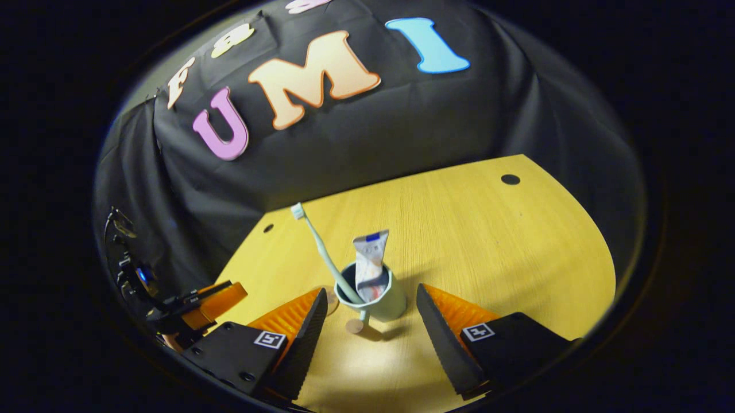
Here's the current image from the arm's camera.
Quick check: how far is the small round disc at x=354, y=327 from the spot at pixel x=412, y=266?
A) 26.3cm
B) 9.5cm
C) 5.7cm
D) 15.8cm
D
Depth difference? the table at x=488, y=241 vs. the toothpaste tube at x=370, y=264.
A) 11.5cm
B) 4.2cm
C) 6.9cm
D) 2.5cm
C
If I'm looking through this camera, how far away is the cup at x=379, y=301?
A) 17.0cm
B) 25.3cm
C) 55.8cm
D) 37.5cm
A
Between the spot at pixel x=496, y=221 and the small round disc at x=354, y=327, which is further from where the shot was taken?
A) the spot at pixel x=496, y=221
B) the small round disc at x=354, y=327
A
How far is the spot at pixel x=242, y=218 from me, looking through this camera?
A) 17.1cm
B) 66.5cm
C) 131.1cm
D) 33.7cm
B
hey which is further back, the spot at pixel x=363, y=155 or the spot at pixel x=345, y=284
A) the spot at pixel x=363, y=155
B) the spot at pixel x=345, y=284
A
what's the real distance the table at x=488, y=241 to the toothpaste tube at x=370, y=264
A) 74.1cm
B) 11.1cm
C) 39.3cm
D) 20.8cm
D
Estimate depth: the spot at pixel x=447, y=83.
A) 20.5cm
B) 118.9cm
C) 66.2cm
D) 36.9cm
D
